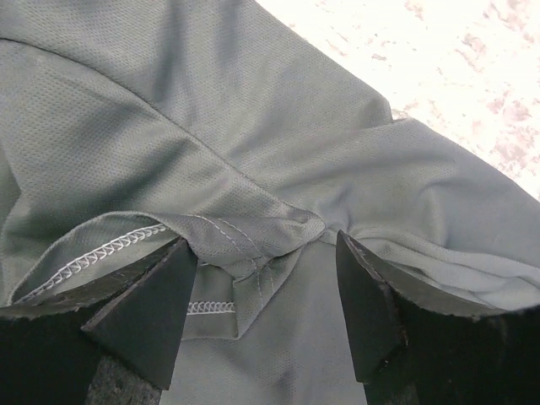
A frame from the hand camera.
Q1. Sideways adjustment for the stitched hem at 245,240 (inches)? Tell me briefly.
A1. It's 0.4 inches left.

